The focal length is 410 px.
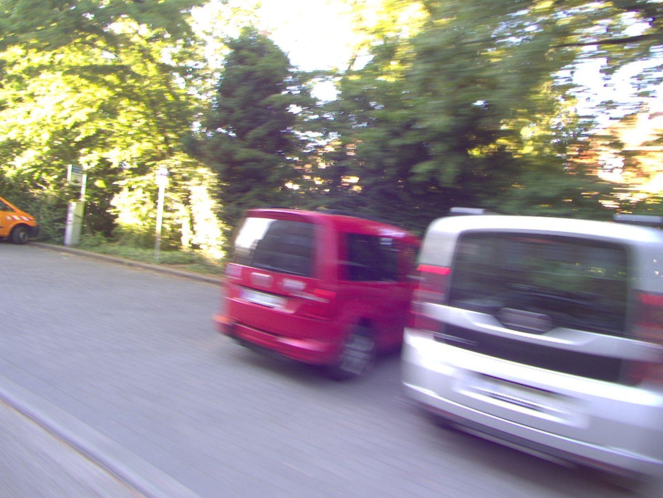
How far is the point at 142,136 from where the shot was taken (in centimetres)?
1457

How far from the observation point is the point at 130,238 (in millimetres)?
16254

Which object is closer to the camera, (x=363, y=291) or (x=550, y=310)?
(x=550, y=310)

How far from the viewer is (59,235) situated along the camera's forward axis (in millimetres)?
17256

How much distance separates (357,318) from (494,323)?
6.00 ft

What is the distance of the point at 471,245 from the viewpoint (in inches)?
144

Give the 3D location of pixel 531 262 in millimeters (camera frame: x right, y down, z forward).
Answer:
(1384, 92, 2741)

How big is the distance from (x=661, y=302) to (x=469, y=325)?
3.87 ft

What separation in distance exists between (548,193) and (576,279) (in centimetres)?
539

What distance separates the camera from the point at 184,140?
11.5 meters

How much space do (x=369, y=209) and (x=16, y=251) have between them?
1215 centimetres

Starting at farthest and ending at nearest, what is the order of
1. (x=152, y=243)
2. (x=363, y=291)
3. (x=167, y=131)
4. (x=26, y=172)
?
1. (x=26, y=172)
2. (x=152, y=243)
3. (x=167, y=131)
4. (x=363, y=291)

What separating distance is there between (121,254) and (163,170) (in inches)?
131

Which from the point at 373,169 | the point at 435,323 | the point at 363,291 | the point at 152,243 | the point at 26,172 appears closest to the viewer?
the point at 435,323

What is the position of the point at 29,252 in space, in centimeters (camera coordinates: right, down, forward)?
(-1007, 13, 1435)

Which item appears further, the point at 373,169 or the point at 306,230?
the point at 373,169

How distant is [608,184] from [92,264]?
1368 cm

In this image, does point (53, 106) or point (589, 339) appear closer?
point (589, 339)

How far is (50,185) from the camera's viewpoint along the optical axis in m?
18.7

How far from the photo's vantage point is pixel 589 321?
2816 millimetres

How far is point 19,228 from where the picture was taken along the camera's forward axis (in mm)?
16472

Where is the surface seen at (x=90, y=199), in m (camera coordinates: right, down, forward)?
(-9.91, -1.95, 17.57)

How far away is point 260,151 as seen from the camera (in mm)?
11601
